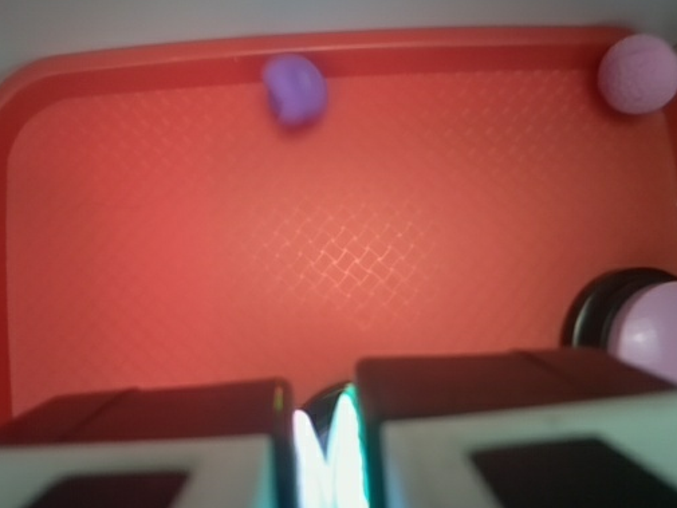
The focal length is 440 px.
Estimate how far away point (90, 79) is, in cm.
22.8
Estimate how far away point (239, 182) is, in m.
0.233
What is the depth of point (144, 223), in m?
0.230
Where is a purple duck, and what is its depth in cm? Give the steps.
Location: (292, 89)
Endpoints: (287, 53), (306, 123)
Apparent size = sqrt((306 - 287)^2 + (123 - 53)^2) = 73 px
Physical size: about 3.6 cm
Depth = focal length * physical size / apparent size = 440 * 3.6 / 73 = 21.7 cm
